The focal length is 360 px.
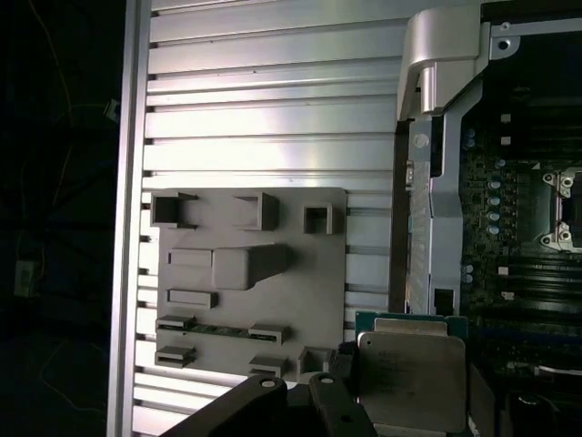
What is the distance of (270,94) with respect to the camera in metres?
0.391

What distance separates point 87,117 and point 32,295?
754 mm

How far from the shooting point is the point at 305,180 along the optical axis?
0.379 meters

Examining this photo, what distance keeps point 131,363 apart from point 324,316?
9.45 inches

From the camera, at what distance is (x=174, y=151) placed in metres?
0.419

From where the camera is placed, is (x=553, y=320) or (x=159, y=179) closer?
(x=553, y=320)

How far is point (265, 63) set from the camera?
0.393 metres

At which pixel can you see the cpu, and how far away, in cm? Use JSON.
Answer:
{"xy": [411, 375], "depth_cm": 14.1}

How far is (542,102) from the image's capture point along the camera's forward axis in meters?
0.306

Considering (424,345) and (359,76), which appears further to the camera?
(359,76)

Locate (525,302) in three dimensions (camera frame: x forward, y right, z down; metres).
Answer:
(0.307, 0.203, 0.066)

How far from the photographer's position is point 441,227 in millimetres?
195

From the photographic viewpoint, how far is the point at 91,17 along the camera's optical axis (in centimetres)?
137.8

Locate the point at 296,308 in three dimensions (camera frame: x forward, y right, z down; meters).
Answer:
(0.374, 0.007, 0.085)

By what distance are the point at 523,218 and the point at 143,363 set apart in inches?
16.76

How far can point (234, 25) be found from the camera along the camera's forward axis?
0.403 meters

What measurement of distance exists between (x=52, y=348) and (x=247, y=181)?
4.811 ft

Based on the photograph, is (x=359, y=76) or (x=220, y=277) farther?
(x=359, y=76)
